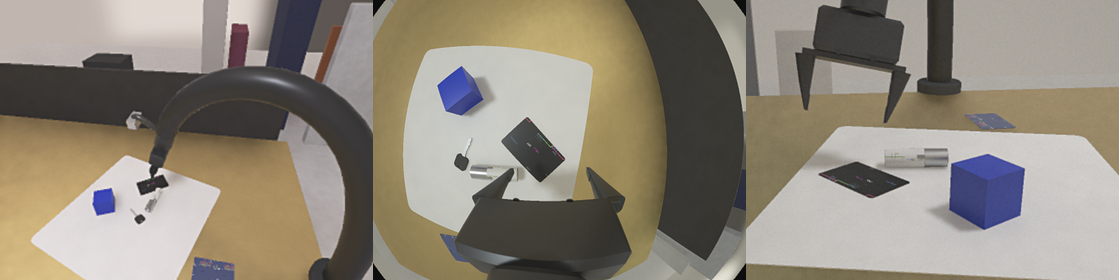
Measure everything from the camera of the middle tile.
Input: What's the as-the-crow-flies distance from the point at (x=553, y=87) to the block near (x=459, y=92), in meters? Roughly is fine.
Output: It's about 0.14 m.
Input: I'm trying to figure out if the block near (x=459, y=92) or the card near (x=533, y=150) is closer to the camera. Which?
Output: That would be the block.
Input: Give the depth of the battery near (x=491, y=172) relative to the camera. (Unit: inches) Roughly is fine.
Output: Maybe 7 in.
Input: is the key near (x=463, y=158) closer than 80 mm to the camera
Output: no
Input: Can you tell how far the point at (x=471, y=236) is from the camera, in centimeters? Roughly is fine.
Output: It's roughly 5 cm from the lens.
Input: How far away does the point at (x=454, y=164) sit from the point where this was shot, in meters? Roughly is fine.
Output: 0.18 m.
